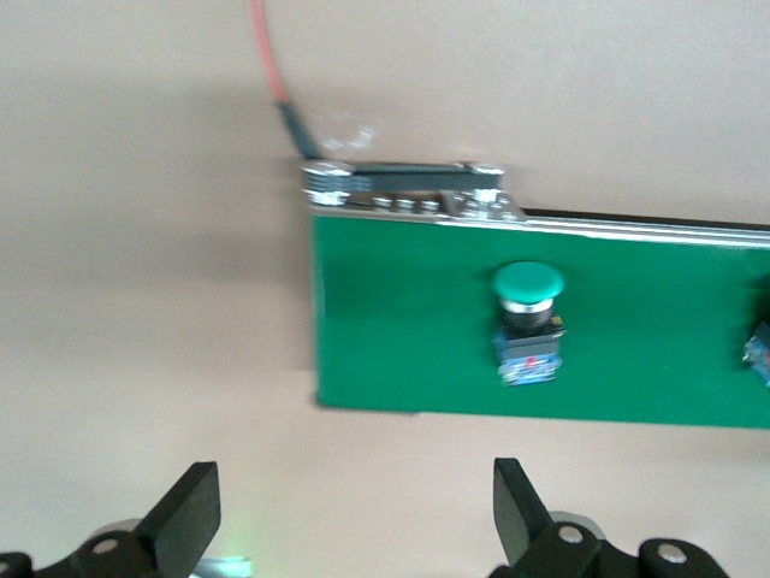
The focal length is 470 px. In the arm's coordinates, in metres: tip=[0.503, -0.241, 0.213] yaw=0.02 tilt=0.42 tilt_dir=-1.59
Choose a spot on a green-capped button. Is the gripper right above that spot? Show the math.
Green-capped button: pixel (525, 282)
Spot straight below the gripper: (375, 273)
Gap right in the picture ≈ 0.092 m
Gap up in the picture ≈ -0.001 m
Picture right, in the arm's axes = (cos(yaw), sin(yaw)) = (cos(0.02), sin(0.02)) = (1.000, 0.020)
Picture up, in the arm's axes = (-sin(yaw), cos(yaw)) = (-0.020, 1.000)
Move = gap right × picture right + gap up × picture up = 0.092 × (1.000, 0.020) + (-0.001) × (-0.020, 1.000) = (0.092, 0.001) m
Goal = tip + move = (0.503, -0.241) + (0.092, 0.001) = (0.595, -0.240) m
Distance to move = √(0.092² + 0.001²) = 0.092 m
Lined up (within 0.02 m)? 0.092 ≥ 0.02, so no
